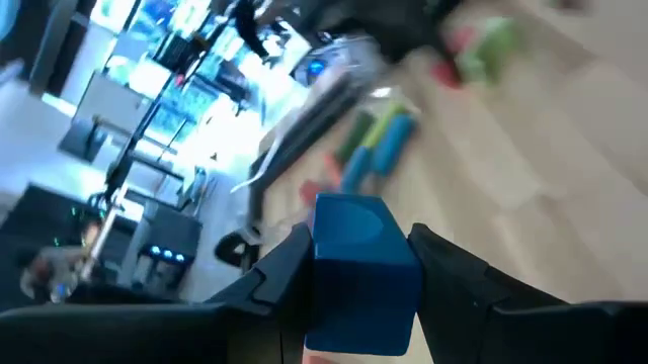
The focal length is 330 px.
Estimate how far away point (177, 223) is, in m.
3.46
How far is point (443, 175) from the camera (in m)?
0.33
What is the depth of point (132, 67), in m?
3.73
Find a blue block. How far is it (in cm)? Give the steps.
Pixel: (360, 268)
Edges: (313, 271), (421, 278)
Size in pixels = √((421 - 313)² + (278 - 271)²) = 108 px
Physical size ≈ 2.8 cm
Depth = focal length × physical size / size in pixels = 330 × 2.8 / 108 = 8.6 cm
